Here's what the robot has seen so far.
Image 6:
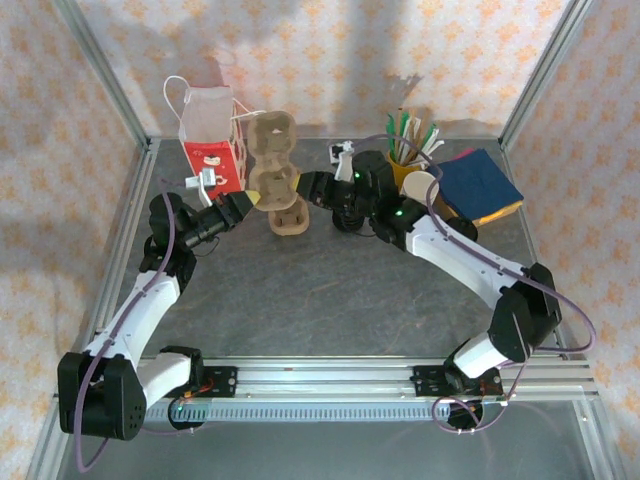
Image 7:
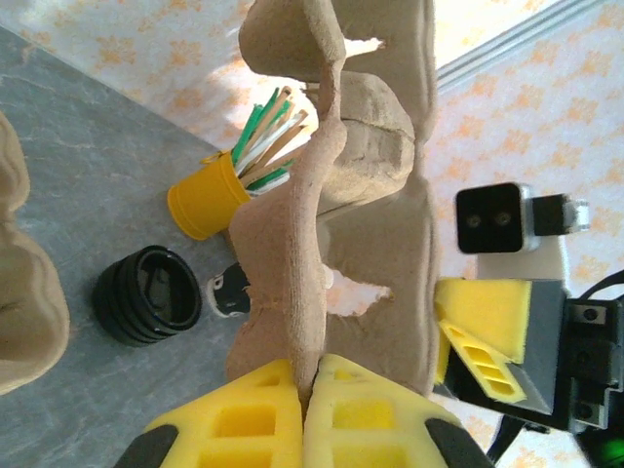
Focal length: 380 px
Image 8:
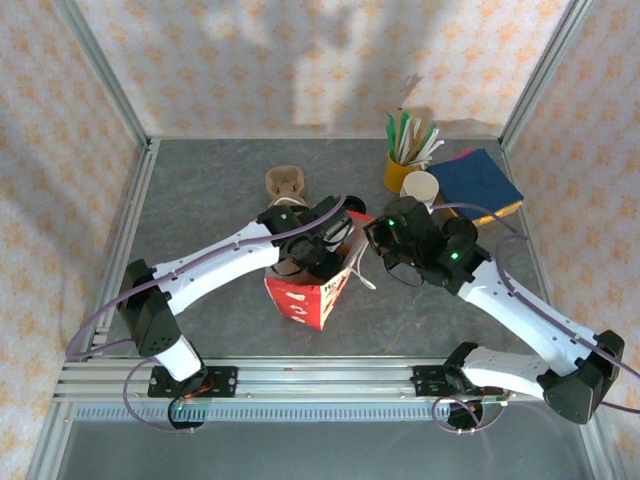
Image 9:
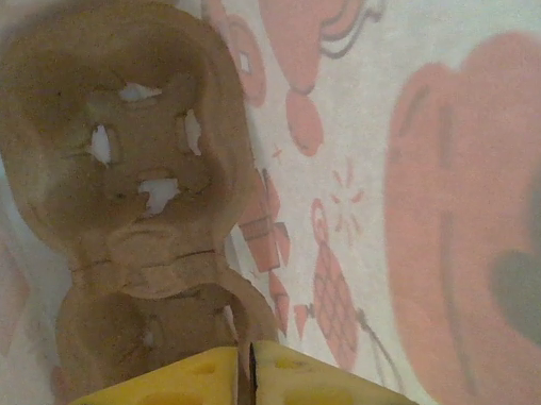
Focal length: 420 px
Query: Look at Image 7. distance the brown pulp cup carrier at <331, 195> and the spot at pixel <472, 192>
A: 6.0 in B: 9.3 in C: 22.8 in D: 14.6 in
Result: A: 6.0 in
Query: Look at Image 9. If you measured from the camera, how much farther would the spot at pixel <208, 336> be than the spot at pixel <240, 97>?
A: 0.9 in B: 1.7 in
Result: B: 1.7 in
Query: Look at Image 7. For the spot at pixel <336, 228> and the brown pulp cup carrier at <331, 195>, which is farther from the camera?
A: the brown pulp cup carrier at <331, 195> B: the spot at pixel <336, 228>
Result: B: the spot at pixel <336, 228>
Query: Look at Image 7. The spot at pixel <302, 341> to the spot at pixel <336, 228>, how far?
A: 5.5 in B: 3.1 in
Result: B: 3.1 in
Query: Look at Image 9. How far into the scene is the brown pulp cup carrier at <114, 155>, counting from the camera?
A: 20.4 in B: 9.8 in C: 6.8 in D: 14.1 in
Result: C: 6.8 in
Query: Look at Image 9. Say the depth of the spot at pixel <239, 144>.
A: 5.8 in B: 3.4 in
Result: A: 5.8 in
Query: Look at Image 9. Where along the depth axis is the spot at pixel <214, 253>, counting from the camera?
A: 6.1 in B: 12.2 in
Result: A: 6.1 in
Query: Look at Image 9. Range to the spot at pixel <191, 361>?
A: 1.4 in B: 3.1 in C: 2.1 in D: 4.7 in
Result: B: 3.1 in
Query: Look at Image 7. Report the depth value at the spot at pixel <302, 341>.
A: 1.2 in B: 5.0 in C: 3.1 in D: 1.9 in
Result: C: 3.1 in
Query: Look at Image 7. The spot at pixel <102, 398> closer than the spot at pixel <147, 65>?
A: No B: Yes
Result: B: Yes
